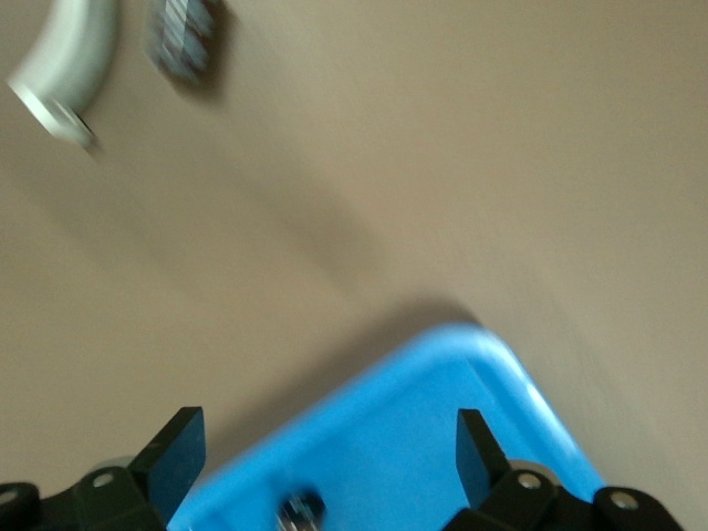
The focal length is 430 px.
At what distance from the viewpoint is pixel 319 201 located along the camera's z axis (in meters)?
0.247

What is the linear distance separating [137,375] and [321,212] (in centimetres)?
15.5

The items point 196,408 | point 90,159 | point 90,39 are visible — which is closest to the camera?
point 196,408

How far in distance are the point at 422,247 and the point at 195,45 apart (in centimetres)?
16.5

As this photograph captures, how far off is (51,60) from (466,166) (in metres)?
0.225

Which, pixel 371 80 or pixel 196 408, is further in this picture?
pixel 371 80

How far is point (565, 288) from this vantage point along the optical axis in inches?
9.92

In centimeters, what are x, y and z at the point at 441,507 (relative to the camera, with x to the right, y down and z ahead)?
(5.3, 15.0, 27.0)

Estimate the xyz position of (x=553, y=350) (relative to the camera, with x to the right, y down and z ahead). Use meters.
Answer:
(0.119, 0.048, 0.258)

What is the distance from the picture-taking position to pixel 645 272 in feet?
0.818

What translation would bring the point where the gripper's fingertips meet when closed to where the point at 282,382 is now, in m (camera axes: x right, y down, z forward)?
(-0.036, 0.007, 0.102)

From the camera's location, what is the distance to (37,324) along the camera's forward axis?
0.264 metres

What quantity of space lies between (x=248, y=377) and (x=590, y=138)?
0.802 feet

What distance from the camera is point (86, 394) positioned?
0.890ft

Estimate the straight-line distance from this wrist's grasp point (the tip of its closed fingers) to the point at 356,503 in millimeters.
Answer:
139

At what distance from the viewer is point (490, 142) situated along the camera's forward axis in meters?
0.239

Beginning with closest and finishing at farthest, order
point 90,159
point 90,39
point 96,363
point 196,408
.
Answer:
point 196,408 → point 90,39 → point 90,159 → point 96,363

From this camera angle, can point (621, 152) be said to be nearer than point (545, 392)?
Yes

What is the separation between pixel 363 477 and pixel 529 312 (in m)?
0.145

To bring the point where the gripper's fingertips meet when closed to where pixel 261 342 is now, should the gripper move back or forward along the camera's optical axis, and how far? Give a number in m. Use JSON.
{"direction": "forward", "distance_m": 0.098}

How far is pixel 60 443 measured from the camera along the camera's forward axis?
278 millimetres

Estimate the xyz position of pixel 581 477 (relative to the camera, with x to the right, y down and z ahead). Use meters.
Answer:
(0.123, 0.114, 0.234)

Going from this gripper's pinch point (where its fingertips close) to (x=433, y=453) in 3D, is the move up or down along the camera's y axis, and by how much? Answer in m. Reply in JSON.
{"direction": "down", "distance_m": 0.051}

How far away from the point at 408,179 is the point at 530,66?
8.9 cm

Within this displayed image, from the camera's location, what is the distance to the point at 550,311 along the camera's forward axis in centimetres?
25.4

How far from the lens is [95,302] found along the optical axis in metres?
0.261
